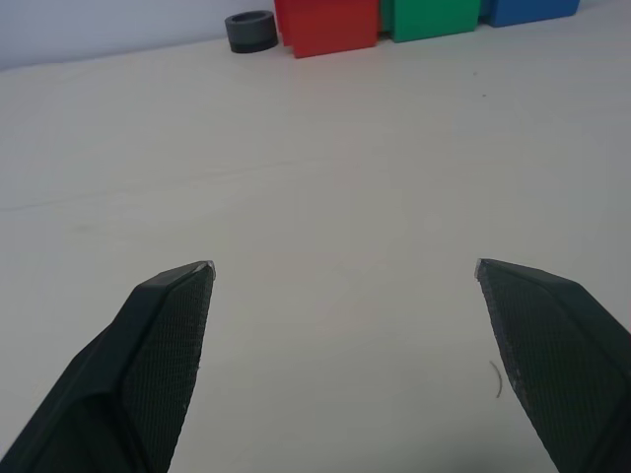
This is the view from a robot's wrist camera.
<question>How far back from the lens is the spot at pixel (503,322), in m? Round it.</question>
<answer>Its depth is about 0.09 m.</answer>
<question>Along the viewing direction, how far away is the spot at pixel (593,335), in m? Round it.</question>
<answer>Maybe 0.06 m.</answer>
<question>Can you measure the spot at pixel (515,338) to the spot at pixel (206,277), in m? Round it.</question>
<answer>Close to 0.07 m.</answer>
<question>Depth of the spot at pixel (541,23) from the viewer, in m? Round it.</question>
<answer>0.46 m, roughly.</answer>
<question>Quick one: depth of the spot at pixel (192,347), in m? Round it.</question>
<answer>0.09 m.</answer>
<question>Tell me the distance from the viewpoint to the spot at pixel (206,277). I need it in m. Round it.</question>
<answer>It's 0.10 m away.</answer>
